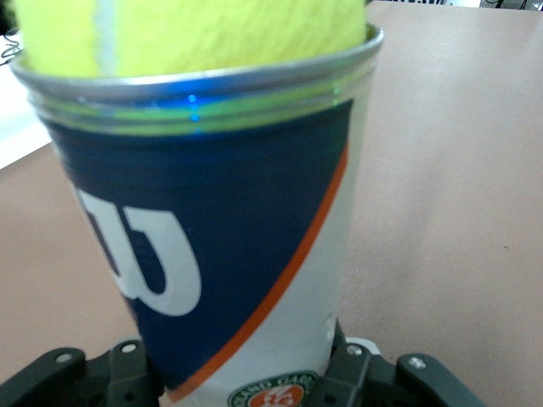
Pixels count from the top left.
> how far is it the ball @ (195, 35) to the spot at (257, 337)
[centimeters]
around 7.1 cm
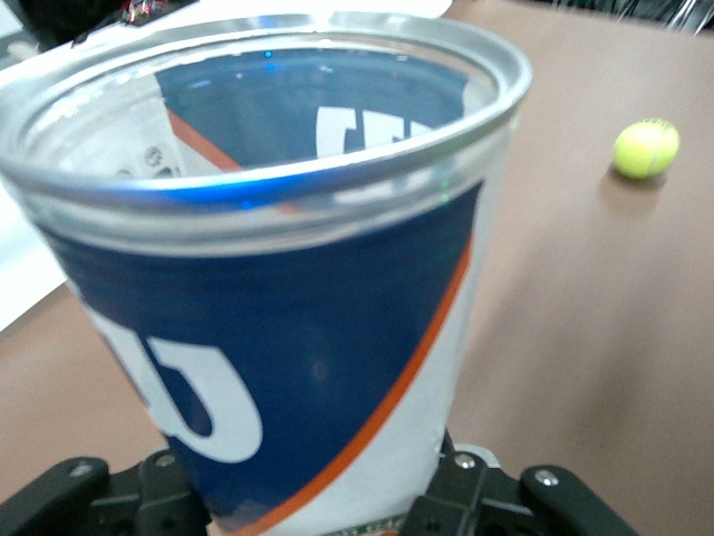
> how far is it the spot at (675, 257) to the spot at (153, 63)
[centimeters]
around 54.3 cm
